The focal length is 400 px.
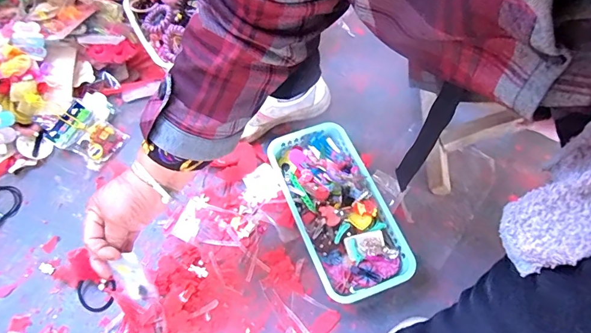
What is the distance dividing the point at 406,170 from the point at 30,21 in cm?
65.1

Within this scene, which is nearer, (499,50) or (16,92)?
(499,50)

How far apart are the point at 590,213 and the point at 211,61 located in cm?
30.1

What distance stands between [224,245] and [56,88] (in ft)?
1.281

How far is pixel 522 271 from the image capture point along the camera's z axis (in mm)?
212

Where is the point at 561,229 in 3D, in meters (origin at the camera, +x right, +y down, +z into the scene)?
(0.127, 0.030, 0.197)

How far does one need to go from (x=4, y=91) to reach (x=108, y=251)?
15.33 inches

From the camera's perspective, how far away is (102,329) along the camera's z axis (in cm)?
52.4

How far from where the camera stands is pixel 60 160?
64.5 centimetres

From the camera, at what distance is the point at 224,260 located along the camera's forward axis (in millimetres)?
577

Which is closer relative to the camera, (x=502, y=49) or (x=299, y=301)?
(x=502, y=49)

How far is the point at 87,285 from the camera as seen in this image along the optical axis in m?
0.549

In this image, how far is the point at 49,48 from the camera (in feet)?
2.160

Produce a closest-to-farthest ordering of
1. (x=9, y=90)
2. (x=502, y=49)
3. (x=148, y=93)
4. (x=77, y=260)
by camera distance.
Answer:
(x=502, y=49) < (x=77, y=260) < (x=9, y=90) < (x=148, y=93)

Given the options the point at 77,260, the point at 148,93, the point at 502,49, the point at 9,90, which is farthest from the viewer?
the point at 148,93

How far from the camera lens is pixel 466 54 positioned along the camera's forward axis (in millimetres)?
225

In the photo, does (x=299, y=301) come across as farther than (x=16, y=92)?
No

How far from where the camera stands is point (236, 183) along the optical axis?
642 millimetres

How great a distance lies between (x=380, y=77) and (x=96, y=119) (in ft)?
1.672

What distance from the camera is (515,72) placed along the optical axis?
0.202 m

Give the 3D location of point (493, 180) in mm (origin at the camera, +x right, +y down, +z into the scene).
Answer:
(322, 23, 668)

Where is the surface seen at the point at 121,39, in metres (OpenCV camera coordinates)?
(-0.312, -0.228, 0.700)

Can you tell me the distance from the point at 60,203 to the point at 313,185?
1.311 feet
